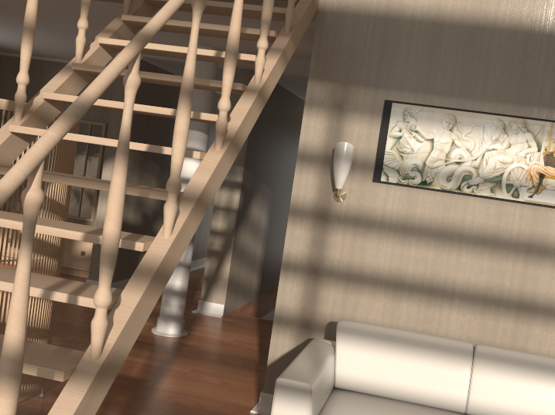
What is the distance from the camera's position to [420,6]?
3972mm

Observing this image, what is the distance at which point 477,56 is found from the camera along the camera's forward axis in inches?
154

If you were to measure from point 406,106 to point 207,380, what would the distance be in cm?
229

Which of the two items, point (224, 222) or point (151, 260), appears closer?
point (151, 260)

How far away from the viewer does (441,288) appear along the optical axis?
3.98m

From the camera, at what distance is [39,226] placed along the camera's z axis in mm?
2466

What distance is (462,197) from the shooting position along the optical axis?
12.9 feet

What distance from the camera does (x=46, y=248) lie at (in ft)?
12.2

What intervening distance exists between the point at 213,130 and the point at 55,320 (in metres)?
4.04

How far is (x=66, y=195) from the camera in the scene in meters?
3.85

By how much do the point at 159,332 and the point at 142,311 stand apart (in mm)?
3589

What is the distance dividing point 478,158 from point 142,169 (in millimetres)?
4223

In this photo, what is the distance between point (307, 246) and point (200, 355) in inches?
64.7

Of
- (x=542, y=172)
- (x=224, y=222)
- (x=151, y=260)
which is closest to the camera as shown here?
(x=151, y=260)

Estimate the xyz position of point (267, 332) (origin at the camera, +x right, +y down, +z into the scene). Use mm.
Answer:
(-90, 1146, 6298)

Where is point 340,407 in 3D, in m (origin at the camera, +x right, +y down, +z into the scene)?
(0.31, 0.97, 3.33)

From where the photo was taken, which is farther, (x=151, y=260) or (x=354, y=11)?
(x=354, y=11)

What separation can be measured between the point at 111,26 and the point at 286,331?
2.03 metres

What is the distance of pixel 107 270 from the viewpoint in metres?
2.04

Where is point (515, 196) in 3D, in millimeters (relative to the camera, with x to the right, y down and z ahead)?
(1357, -62, 3858)

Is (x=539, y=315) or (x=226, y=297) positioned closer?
(x=539, y=315)

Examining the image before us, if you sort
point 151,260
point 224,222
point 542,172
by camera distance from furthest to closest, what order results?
point 224,222, point 542,172, point 151,260

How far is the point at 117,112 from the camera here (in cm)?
690
